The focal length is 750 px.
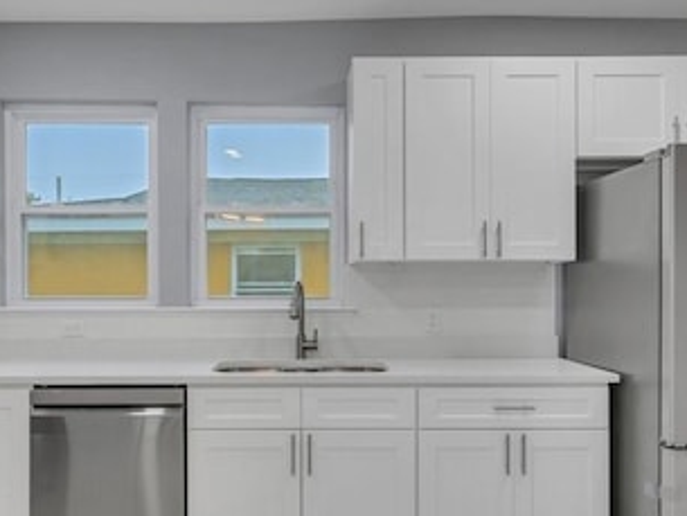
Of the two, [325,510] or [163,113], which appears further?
[163,113]

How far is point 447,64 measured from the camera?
3394 mm

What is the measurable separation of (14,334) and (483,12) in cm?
275

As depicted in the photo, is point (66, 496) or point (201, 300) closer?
point (66, 496)

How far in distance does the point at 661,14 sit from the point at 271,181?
2033 millimetres

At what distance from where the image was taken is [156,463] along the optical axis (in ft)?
9.56

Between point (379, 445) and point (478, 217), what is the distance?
3.65ft

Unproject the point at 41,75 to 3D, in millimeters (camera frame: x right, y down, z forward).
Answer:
(-1491, -895, 3641)

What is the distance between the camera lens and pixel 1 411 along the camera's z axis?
2.90 m

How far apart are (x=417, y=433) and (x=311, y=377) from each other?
0.48 meters

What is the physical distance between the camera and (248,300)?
146 inches

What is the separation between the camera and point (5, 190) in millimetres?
3638

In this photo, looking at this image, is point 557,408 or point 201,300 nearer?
point 557,408

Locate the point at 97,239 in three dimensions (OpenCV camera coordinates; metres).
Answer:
(-1.25, -0.09, 3.73)

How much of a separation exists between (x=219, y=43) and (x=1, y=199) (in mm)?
1326

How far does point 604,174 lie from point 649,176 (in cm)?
78

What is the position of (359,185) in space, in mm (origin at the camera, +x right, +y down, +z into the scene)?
(64, -319, 3375)

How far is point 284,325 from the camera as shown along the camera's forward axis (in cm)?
364

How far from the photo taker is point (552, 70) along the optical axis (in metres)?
3.42

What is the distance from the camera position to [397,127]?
3376mm

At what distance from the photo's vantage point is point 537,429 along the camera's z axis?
119 inches
